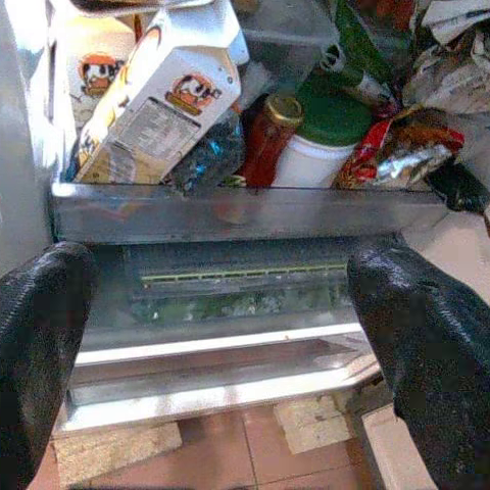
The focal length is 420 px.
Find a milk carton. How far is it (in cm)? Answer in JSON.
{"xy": [178, 82], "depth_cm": 30.4}
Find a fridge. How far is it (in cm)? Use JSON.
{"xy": [218, 313], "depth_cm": 45.9}
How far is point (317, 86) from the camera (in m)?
0.405
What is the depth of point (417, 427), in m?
0.073
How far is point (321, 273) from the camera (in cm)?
51.6
